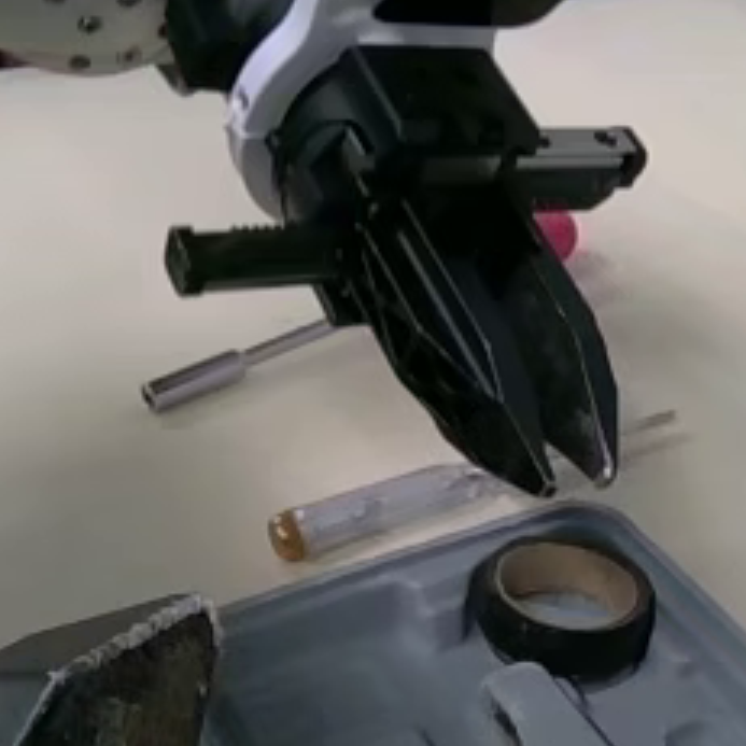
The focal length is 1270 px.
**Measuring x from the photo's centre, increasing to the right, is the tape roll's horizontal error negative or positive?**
positive

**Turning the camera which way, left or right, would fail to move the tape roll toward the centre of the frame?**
left

